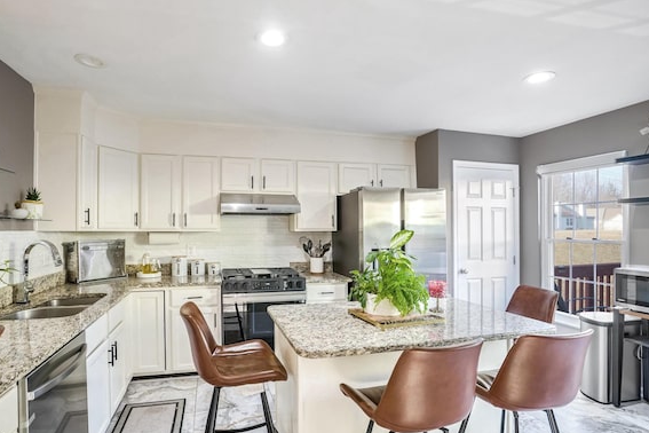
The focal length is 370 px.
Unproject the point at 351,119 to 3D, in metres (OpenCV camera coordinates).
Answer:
(0.27, -0.99, 3.77)

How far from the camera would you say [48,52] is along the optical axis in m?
2.27

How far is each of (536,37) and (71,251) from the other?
3975 millimetres

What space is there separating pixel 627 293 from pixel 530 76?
6.13 feet

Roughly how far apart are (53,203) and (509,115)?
13.7ft

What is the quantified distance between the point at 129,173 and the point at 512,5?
3.34m

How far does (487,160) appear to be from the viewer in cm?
437

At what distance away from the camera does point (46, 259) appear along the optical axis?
2913 mm

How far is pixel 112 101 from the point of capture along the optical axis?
316 centimetres

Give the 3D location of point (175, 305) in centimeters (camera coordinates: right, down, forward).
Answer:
(-138, 82, 330)

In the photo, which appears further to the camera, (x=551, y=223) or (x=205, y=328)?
(x=551, y=223)

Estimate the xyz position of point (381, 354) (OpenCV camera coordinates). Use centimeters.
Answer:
(28, 69, 181)

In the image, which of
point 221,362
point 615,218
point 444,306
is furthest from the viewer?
point 615,218

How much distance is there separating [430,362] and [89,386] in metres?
1.95

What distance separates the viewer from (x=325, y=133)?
420 cm

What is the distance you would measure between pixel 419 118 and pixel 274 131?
1543 millimetres

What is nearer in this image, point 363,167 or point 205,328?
point 205,328

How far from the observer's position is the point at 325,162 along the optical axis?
13.8ft

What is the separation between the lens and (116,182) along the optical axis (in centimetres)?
338

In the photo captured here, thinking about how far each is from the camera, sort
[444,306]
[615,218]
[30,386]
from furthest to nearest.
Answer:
[615,218]
[444,306]
[30,386]

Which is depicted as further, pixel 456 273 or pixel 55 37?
pixel 456 273

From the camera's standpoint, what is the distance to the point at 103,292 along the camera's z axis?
9.37 ft

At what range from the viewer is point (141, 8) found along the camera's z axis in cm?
185
